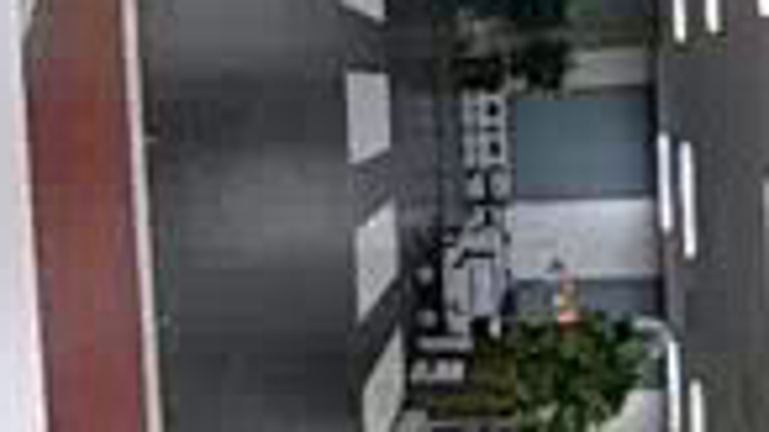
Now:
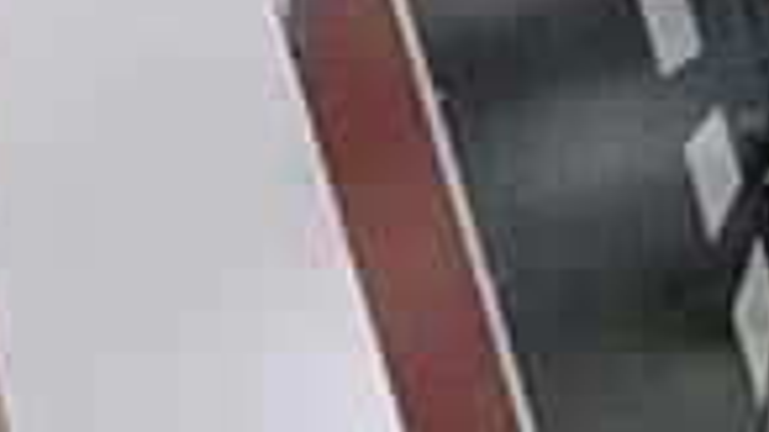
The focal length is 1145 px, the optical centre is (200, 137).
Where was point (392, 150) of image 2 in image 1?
[93, 182]
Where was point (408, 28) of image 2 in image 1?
[133, 71]
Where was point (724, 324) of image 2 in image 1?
[353, 398]
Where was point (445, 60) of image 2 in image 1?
[161, 109]
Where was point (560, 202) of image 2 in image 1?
[235, 261]
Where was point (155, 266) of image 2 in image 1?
out of view
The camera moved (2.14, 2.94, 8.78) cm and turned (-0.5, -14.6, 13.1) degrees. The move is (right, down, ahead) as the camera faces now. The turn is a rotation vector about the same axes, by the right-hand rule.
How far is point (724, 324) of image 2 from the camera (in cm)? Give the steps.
Same point in image 1: (353, 398)
Lens distortion: small
With the camera's turn undone = (353, 398) rotated by (0.5, 14.6, -13.1) degrees = (725, 328)
Disparity in y = 328 − 324 = 4 px, too small to triangulate
Depth by eye ≈ 577.6 cm
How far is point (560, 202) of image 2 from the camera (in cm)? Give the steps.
Same point in image 1: (235, 261)
Lens distortion: small
With the camera's turn undone = (235, 261) rotated by (0.5, 14.6, -13.1) degrees = (561, 210)
Disparity in y = 210 − 202 = 8 px, too small to triangulate
Depth by eye ≈ 385.5 cm
